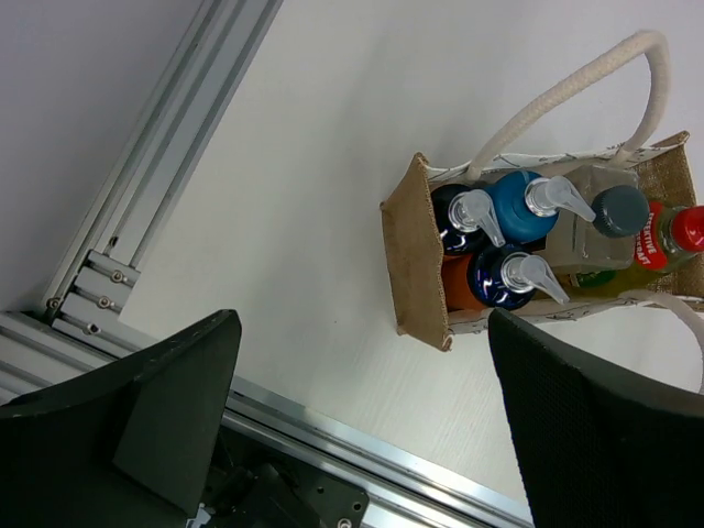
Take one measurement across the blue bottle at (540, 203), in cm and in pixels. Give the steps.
Actual size ~ 4.7 cm
Edge pixels: (530, 172), (549, 229)
Size in the image = sqrt((549 - 530)**2 + (229 - 172)**2) = 60 px
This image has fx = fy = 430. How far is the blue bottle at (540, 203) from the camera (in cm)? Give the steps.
Depth = focal length * actual size / size in the image = 430 * 4.7 / 60 = 33.7 cm
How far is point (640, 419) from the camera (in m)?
0.065
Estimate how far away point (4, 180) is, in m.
0.372
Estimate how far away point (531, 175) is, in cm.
33.1
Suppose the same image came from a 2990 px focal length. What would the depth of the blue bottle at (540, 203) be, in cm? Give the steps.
Depth = focal length * actual size / size in the image = 2990 * 4.7 / 60 = 234.2 cm
